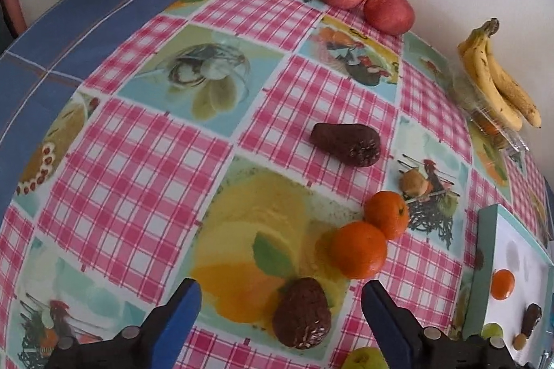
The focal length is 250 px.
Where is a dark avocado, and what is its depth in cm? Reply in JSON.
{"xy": [302, 313], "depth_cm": 13.5}
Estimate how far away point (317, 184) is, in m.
0.186
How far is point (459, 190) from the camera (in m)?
0.229
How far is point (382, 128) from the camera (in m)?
0.217
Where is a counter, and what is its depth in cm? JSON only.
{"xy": [133, 180], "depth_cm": 15.3}
